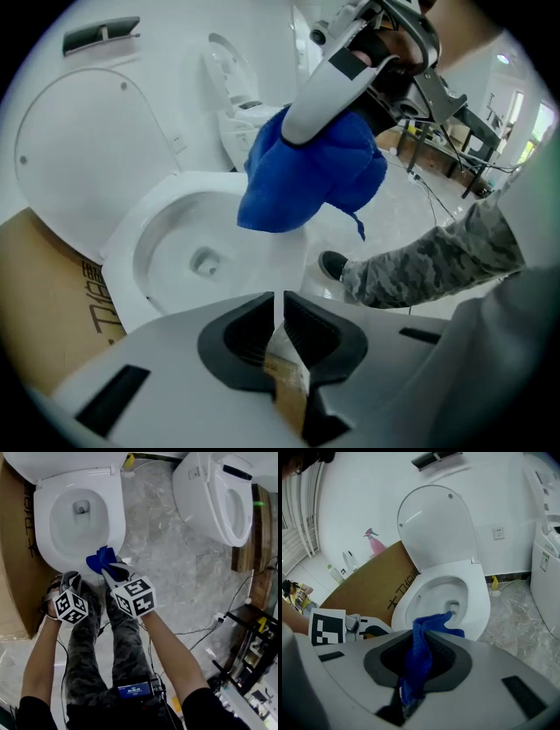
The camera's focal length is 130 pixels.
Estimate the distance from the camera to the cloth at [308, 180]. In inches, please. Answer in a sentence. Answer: The cloth at [308, 180] lies at roughly 4.7 inches from the camera.
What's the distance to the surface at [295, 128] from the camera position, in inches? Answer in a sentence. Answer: Judging by eye, the surface at [295, 128] is 3.9 inches from the camera.
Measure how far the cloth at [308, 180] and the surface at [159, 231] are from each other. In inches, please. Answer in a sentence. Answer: The cloth at [308, 180] and the surface at [159, 231] are 15.6 inches apart.
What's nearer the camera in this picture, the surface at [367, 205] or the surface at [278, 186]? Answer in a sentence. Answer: Of the two, the surface at [367, 205] and the surface at [278, 186], the one nearest the camera is the surface at [278, 186].
